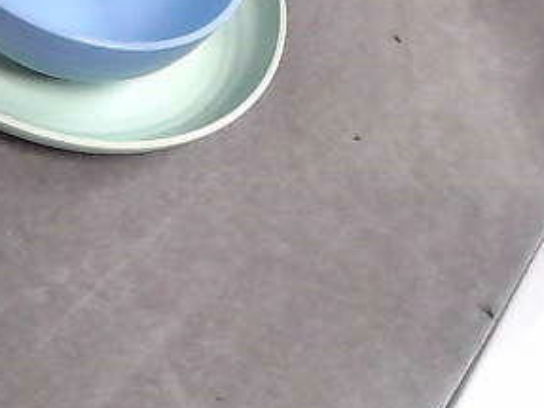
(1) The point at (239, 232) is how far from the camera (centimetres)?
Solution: 37.8 centimetres.
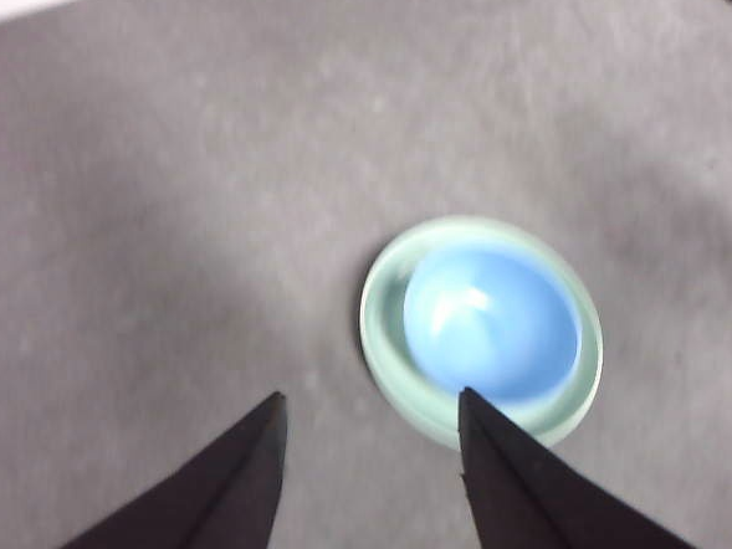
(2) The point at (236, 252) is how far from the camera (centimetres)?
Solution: 48.1 centimetres.
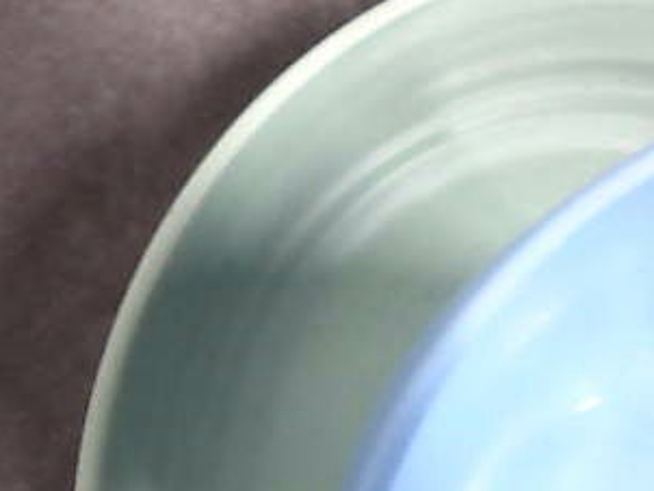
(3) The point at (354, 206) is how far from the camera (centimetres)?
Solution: 17.0 centimetres.
